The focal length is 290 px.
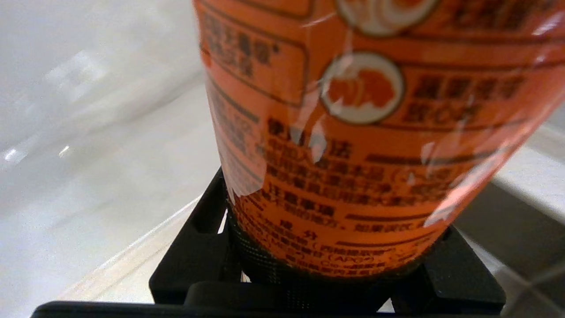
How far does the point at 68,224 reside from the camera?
0.41 m

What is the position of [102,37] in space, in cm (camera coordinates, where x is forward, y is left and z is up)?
(31.8, 20.4, 14.0)

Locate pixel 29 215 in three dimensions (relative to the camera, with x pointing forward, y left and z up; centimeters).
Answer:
(37.1, 33.3, -7.0)

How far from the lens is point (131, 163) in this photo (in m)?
0.42

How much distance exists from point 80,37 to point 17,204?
0.734 ft

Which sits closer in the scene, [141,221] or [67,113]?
[67,113]

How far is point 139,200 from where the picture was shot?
46.0 centimetres

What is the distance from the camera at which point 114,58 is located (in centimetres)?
33.4

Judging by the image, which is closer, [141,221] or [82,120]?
[82,120]

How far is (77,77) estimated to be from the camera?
0.32 meters

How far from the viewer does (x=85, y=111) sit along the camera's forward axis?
1.126 feet

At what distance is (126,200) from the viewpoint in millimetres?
445

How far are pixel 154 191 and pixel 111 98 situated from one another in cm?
17.0

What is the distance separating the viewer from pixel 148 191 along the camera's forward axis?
1.515 ft

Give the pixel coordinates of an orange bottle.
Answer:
(362, 133)

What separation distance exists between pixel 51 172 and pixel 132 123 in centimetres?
11.3

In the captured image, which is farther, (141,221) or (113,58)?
(141,221)

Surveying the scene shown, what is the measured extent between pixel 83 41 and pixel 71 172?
0.17 metres
